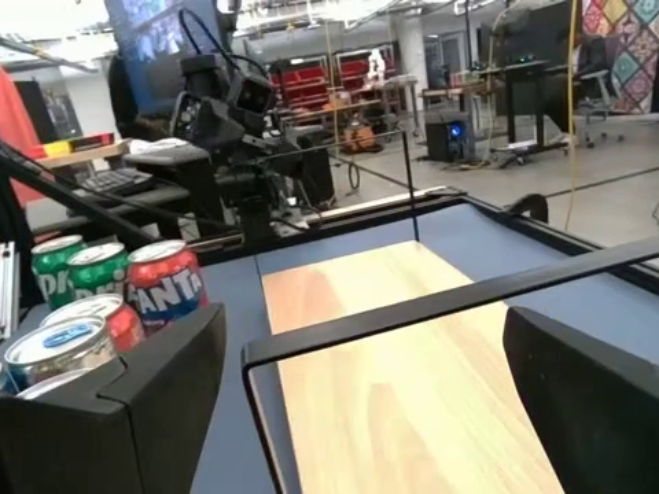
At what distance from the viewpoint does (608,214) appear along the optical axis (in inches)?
108.16

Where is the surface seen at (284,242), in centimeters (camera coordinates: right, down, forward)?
(-7.7, -0.8, 77.3)

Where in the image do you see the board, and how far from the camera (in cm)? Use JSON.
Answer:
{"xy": [412, 358], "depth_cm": 29.9}

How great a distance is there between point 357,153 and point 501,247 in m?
3.958

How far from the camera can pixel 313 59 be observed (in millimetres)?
4329

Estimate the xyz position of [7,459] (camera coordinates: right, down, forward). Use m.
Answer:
(-0.033, 0.022, 0.045)

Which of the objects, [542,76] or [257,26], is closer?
[542,76]

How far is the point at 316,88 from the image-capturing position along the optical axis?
4393mm

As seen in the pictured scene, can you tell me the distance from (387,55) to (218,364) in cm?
486.9

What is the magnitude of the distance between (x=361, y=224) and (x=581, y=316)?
1.473 feet

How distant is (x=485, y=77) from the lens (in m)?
3.941

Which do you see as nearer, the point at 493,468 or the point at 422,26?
the point at 493,468

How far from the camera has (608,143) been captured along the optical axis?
4.275 metres

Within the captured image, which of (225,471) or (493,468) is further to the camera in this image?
(225,471)

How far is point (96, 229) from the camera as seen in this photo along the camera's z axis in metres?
0.772

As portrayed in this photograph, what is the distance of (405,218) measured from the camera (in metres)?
0.811

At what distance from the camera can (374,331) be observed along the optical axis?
0.110 meters

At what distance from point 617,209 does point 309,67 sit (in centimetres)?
295.5
